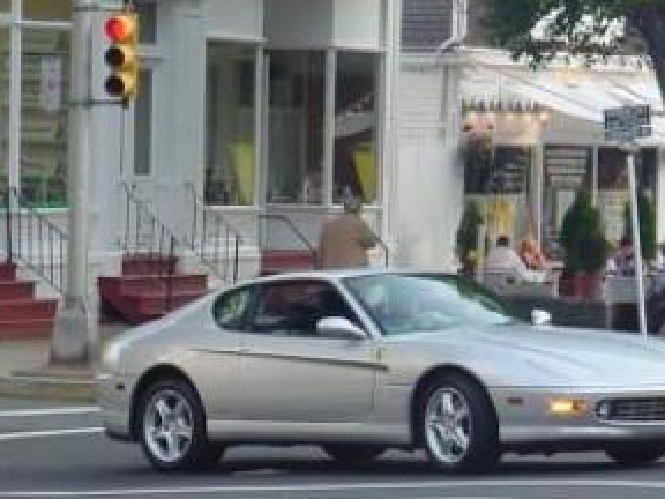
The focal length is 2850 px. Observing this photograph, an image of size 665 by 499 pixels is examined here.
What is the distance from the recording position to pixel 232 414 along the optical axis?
65.6 feet

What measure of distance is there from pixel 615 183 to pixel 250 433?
31074 millimetres

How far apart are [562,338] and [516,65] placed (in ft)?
92.6

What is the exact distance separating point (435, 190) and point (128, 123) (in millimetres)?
10119

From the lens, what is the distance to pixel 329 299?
19.8 meters

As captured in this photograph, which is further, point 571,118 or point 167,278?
point 571,118

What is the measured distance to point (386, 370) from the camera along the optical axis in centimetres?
1895

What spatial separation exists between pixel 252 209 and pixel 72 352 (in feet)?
33.8

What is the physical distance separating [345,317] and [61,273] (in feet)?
50.5

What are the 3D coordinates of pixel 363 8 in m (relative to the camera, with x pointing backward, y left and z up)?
(-40.17, -0.44, 3.39)

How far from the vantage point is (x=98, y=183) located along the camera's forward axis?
115 ft

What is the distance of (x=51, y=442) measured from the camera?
2289 centimetres

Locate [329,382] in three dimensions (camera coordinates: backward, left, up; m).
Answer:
(-19.37, 0.02, -0.90)

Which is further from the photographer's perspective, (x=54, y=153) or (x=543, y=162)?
(x=543, y=162)

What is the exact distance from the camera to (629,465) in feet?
63.5

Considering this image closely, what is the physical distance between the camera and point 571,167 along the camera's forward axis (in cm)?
4885

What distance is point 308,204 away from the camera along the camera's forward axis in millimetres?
39725

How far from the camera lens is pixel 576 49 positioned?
34.8m

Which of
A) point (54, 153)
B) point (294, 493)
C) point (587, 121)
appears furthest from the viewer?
point (587, 121)

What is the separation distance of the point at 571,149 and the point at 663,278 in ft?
44.1

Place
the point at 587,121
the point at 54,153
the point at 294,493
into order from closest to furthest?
1. the point at 294,493
2. the point at 54,153
3. the point at 587,121

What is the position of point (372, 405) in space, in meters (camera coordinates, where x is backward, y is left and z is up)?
(-19.09, -0.27, -1.05)

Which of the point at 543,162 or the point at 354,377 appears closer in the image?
the point at 354,377
